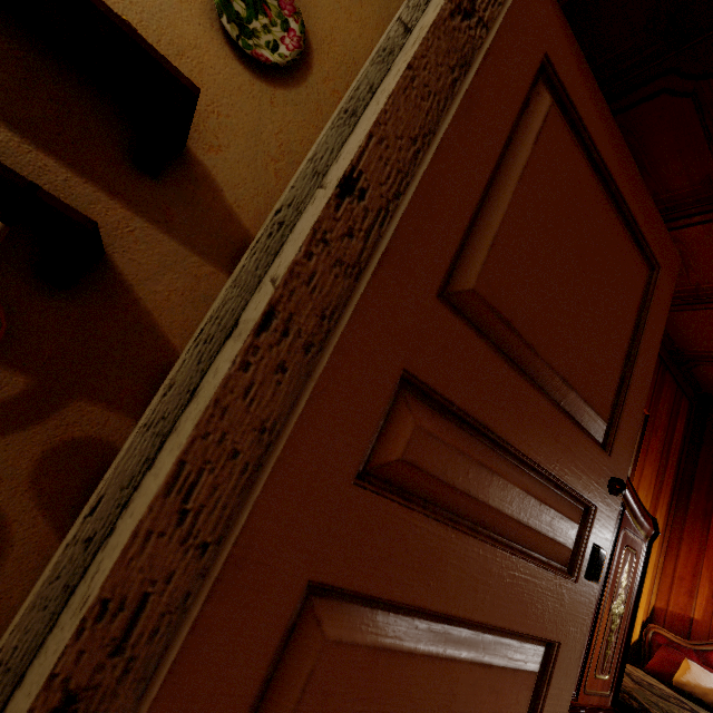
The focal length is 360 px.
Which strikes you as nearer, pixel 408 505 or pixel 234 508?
pixel 234 508

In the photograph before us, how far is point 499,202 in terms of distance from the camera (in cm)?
77

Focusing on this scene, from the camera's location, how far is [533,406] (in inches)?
33.1

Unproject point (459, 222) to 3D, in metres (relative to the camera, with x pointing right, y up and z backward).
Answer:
(0.20, 0.26, -0.70)

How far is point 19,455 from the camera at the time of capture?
34.6 inches

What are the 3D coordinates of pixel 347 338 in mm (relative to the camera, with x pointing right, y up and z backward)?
(-15, 29, -565)

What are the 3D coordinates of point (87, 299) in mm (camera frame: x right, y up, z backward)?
(-712, 152, -943)

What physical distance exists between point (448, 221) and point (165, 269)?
0.81 meters

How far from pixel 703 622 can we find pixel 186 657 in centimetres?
416

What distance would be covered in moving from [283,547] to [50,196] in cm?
78

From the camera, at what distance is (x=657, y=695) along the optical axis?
201 centimetres

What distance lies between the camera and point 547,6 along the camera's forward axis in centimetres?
84

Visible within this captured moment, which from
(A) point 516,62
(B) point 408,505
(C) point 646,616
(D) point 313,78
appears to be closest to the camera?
(B) point 408,505

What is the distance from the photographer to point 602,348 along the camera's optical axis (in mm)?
1016

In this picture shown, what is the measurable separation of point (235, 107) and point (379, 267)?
938 mm

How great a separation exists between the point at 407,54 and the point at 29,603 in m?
1.14

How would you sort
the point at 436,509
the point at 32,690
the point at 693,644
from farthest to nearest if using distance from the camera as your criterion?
the point at 693,644 > the point at 436,509 > the point at 32,690

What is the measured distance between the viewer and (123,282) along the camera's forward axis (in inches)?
38.8

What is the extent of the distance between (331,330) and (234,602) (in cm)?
41

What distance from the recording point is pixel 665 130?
168cm

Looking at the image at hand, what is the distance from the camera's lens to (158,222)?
1026mm

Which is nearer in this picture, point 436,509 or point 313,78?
point 436,509

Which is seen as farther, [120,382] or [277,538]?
[120,382]
